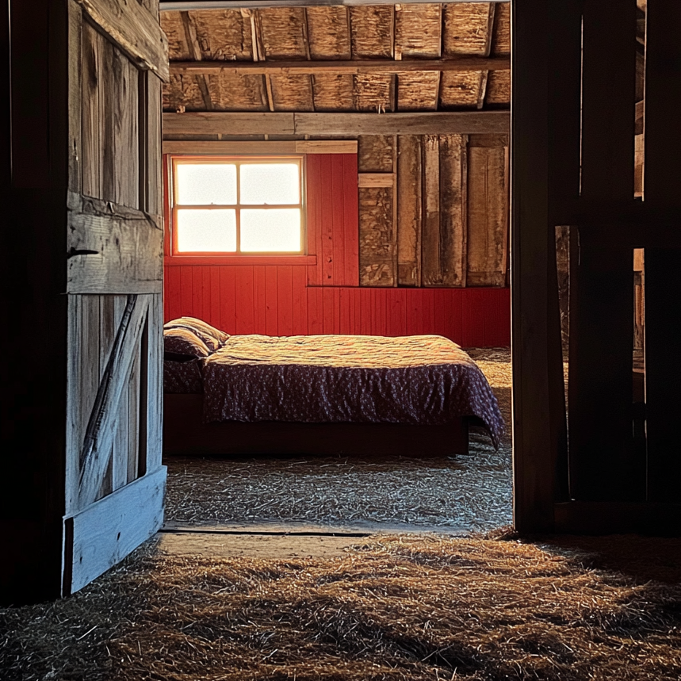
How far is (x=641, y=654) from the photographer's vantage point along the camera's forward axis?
84.0 inches

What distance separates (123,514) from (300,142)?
7412 millimetres

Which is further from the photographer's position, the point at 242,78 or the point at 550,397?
the point at 242,78

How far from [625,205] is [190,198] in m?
7.37

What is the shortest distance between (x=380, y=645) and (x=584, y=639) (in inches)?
22.6

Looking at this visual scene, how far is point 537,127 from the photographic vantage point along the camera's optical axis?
122 inches

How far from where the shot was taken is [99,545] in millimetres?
2718

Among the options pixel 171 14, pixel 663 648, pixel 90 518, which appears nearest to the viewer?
pixel 663 648

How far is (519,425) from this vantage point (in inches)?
125

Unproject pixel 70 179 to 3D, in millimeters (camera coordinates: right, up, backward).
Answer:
(-859, 513, -2494)

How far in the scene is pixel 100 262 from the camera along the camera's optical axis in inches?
106

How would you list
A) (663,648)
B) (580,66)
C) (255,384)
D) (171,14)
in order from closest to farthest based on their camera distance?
1. (663,648)
2. (580,66)
3. (255,384)
4. (171,14)

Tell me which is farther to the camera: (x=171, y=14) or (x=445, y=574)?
(x=171, y=14)

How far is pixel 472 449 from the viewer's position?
514 centimetres

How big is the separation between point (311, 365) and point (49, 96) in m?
2.71

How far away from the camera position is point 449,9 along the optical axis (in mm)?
8292

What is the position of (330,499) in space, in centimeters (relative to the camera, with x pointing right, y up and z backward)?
(-5, -78, -390)

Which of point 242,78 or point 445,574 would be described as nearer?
point 445,574

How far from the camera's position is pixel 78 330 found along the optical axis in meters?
2.58

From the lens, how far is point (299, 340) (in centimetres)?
659

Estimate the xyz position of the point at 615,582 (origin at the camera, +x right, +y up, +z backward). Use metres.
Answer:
(0.91, -0.80, -2.63)

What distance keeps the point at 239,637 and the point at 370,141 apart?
8.19 metres

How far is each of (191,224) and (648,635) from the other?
8.23 meters
